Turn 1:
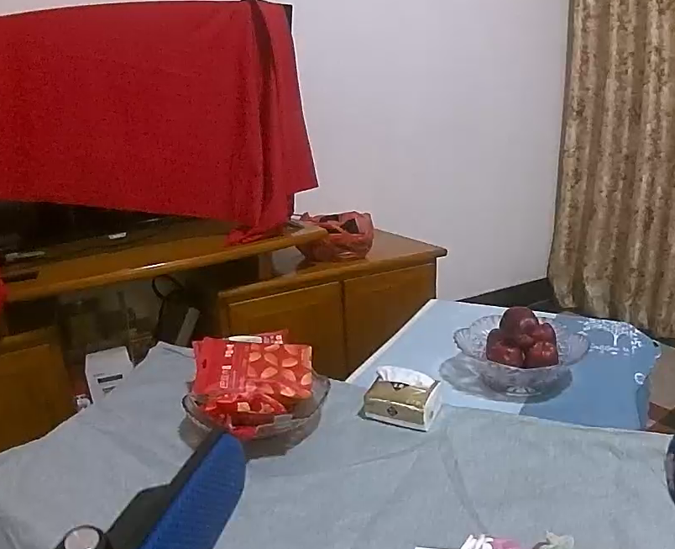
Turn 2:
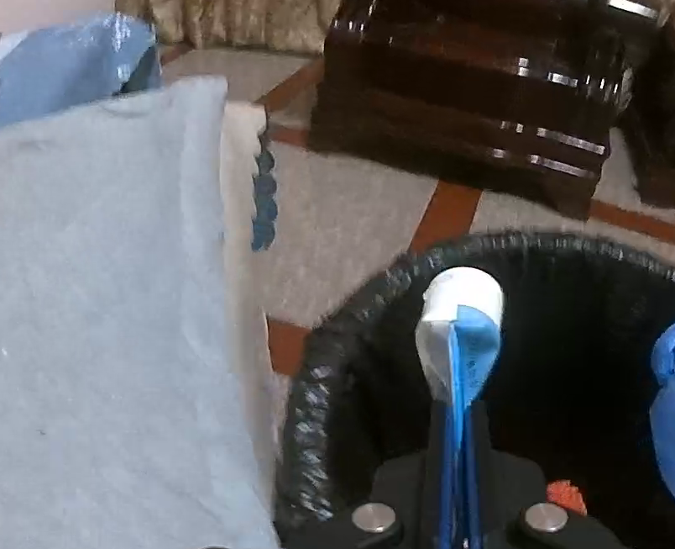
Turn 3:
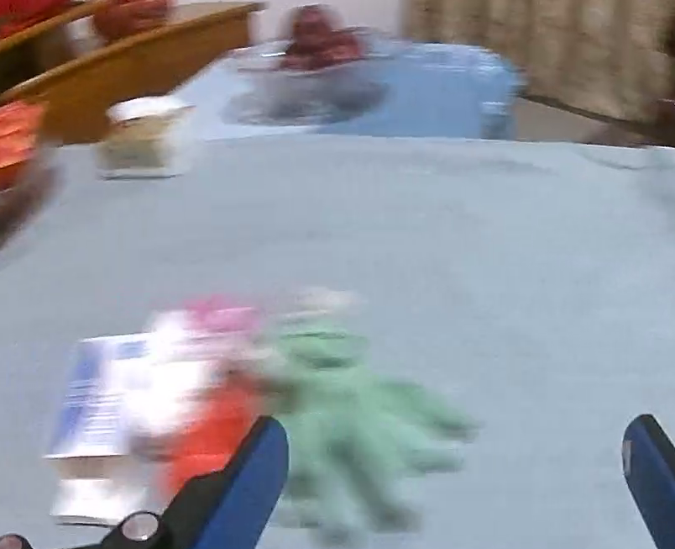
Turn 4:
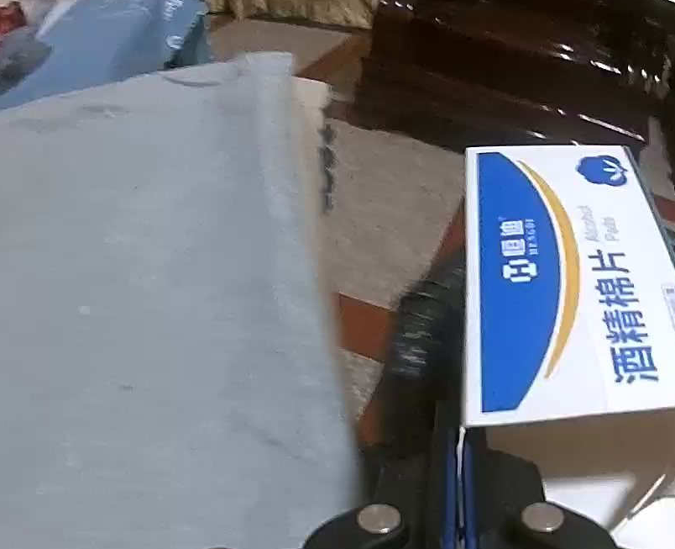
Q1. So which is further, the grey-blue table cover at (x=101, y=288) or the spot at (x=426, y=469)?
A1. grey-blue table cover at (x=101, y=288)

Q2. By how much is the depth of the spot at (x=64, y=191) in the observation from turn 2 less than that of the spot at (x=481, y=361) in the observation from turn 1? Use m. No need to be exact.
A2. 0.5

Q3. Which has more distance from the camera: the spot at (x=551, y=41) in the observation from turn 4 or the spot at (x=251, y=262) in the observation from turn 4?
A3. spot at (x=551, y=41) in the observation from turn 4

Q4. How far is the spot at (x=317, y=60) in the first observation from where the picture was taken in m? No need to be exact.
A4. 1.9

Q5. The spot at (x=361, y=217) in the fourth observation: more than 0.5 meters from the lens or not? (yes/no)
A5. Yes

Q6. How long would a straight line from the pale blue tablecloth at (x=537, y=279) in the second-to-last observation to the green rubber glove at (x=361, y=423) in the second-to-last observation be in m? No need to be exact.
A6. 0.2

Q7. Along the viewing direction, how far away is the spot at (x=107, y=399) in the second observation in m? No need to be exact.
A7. 0.3

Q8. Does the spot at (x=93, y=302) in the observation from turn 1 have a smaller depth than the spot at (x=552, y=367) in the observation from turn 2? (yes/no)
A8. No

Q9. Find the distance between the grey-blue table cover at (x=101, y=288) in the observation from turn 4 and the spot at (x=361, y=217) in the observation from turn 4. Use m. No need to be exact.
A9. 0.9

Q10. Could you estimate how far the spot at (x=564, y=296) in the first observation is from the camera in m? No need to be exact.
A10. 2.8

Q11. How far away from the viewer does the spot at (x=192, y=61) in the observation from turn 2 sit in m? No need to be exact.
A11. 2.1

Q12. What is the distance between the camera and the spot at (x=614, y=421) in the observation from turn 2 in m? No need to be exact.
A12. 0.4

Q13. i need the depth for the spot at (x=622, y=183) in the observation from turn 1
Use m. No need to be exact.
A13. 2.4

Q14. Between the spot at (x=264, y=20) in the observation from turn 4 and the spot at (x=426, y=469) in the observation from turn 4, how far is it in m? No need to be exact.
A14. 2.5

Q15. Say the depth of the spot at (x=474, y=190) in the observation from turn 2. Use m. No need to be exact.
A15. 1.3

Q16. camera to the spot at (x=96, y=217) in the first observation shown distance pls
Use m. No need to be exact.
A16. 1.4

